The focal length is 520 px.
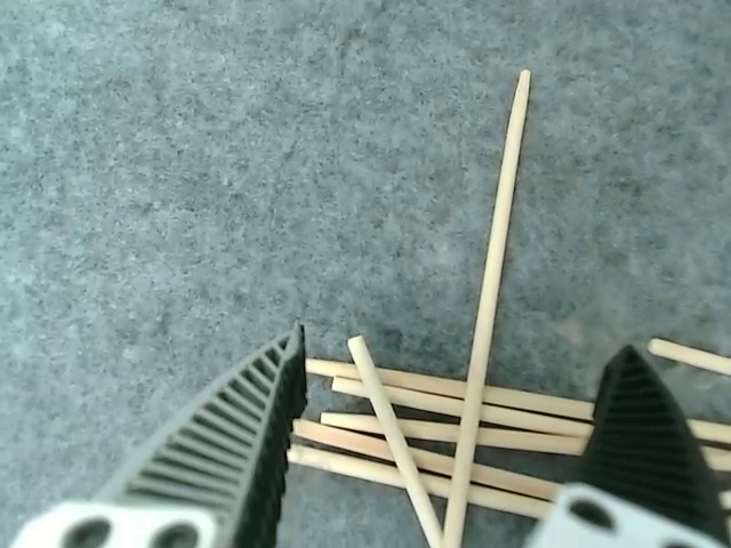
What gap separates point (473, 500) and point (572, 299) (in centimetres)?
7.0

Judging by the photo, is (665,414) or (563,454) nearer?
(665,414)

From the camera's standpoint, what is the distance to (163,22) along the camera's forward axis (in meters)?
0.169

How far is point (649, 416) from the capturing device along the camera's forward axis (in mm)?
96

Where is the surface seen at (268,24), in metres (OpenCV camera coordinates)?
(-0.028, -0.080, 0.170)

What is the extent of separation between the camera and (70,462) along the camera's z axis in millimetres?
158

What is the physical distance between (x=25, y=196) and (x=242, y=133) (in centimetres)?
7.1

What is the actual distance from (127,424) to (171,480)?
88mm

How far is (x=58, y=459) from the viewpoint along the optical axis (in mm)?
158

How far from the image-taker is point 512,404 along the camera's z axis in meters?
0.161

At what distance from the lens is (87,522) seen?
71mm

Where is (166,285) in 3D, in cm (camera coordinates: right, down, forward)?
(-5.9, 0.5, 16.4)

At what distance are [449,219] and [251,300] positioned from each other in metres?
0.069

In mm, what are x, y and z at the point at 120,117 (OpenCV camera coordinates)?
(-75, -49, 166)

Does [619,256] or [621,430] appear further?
[619,256]

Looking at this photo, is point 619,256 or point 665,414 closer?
point 665,414

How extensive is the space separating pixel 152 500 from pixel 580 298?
0.141 meters

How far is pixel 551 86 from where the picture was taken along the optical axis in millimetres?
173

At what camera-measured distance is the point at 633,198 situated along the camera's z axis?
172 mm

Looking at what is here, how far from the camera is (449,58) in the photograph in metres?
0.173

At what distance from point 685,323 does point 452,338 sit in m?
0.077
